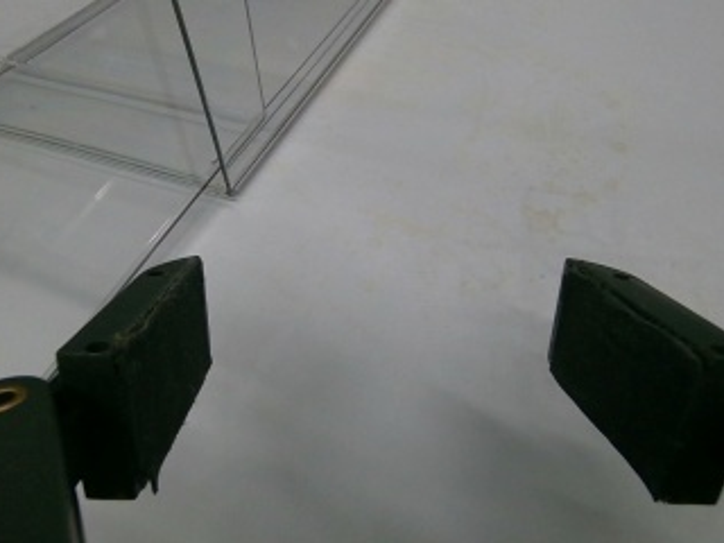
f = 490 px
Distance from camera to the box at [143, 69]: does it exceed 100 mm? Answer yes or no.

Yes.

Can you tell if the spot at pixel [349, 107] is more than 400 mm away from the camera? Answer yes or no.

No.

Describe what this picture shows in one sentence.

Two dark gripper fingers are held apart over a pale, lightly stained surface, with a clear, see-through box-like object at the upper left.

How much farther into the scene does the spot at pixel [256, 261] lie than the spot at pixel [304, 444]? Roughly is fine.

34 mm.

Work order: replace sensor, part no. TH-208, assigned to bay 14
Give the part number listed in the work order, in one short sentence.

The part number is TH-208.

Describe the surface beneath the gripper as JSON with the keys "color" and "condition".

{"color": "whitish grey", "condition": "mostly plain with faint yellowish stains"}

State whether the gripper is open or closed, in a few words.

The gripper is open.

